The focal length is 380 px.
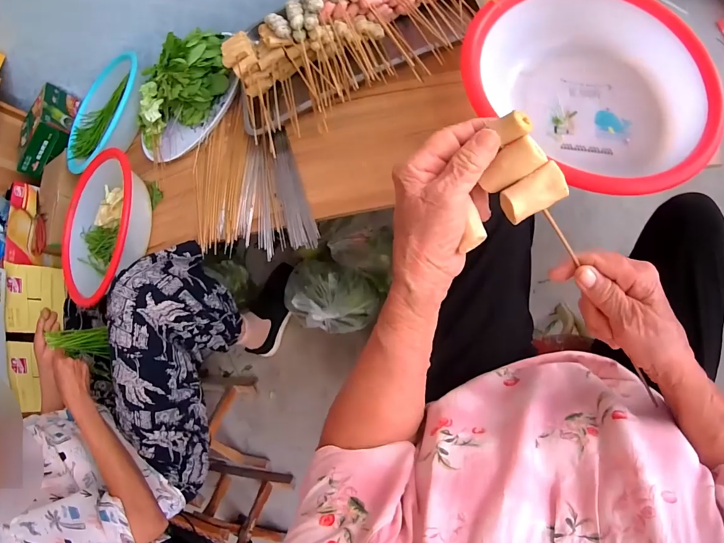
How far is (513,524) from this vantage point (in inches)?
7.23

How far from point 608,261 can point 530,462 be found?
0.524 feet

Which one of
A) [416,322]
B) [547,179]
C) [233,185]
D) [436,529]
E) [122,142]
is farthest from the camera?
[122,142]

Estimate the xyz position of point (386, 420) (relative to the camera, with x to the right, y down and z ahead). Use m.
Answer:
(0.017, 0.125, 0.303)

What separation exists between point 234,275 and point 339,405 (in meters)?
0.759

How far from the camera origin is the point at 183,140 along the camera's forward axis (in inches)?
30.44

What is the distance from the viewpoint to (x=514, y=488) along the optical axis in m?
0.208

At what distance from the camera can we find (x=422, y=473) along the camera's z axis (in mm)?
267

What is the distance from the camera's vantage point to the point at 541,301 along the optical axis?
0.557 meters

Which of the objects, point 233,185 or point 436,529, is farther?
point 233,185

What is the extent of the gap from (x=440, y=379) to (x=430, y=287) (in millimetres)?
132

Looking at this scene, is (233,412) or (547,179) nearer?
(547,179)

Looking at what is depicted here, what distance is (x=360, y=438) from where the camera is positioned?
30.5cm

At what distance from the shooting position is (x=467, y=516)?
20.5 centimetres

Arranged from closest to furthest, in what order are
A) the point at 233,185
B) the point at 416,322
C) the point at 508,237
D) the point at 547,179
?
the point at 547,179
the point at 416,322
the point at 508,237
the point at 233,185

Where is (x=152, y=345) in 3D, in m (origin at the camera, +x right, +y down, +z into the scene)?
(-0.365, 0.125, 0.575)

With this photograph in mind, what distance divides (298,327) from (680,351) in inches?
32.96

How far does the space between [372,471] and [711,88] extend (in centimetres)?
60.2

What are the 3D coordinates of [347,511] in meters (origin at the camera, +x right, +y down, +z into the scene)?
(-0.017, 0.171, 0.233)

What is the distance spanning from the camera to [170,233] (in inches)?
30.06

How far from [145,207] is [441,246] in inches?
31.79

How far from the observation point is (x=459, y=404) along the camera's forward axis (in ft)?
1.035
